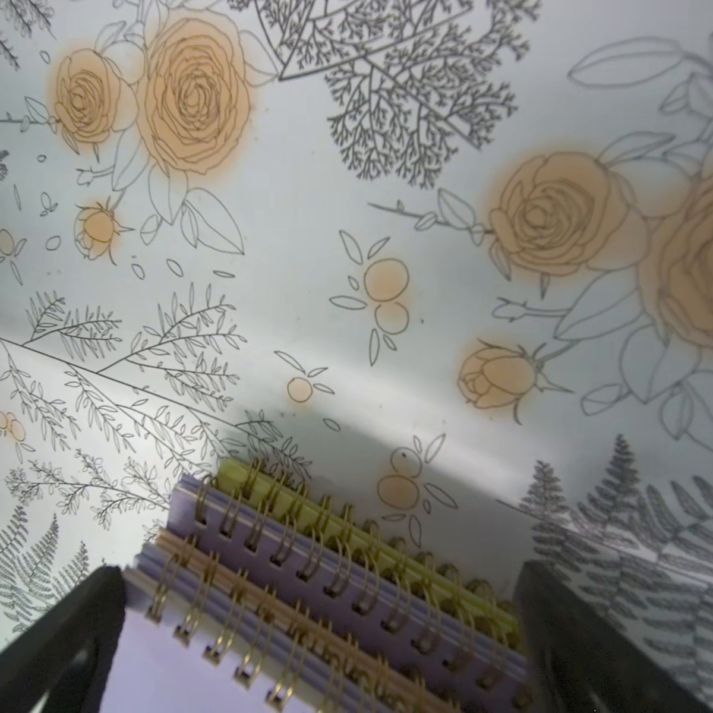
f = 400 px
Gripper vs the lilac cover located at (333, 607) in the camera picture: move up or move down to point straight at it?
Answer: Down.
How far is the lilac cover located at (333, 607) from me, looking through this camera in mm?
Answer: 108 mm.
